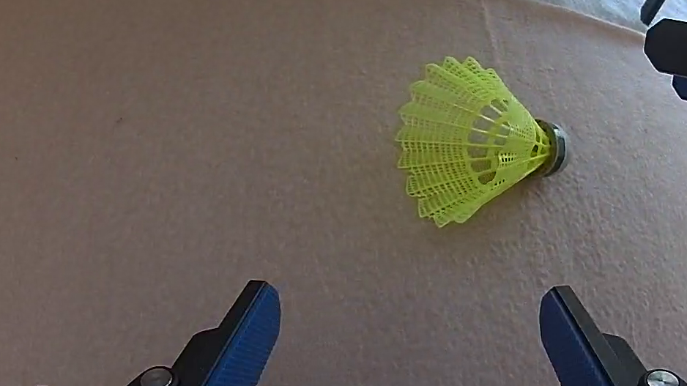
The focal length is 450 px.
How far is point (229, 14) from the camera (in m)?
0.199
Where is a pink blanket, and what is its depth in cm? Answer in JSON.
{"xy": [116, 144], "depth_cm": 15.0}
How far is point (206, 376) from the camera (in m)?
0.075
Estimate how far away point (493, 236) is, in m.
0.190
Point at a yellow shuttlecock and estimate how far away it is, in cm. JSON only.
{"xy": [471, 144], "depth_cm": 15.7}
